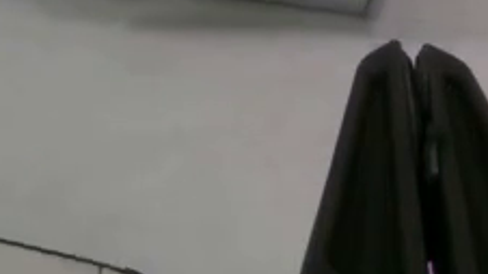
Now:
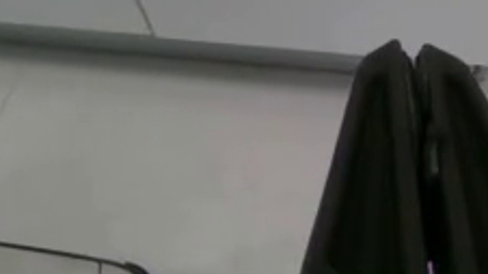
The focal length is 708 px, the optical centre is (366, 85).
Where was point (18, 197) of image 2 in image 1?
out of view
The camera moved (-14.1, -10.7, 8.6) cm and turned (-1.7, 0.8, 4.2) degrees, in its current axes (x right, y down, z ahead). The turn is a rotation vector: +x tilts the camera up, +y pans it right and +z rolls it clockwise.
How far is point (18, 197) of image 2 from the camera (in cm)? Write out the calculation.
Same point in image 1: out of view, so can't triangulate
Estimated depth ≈ 74.6 cm
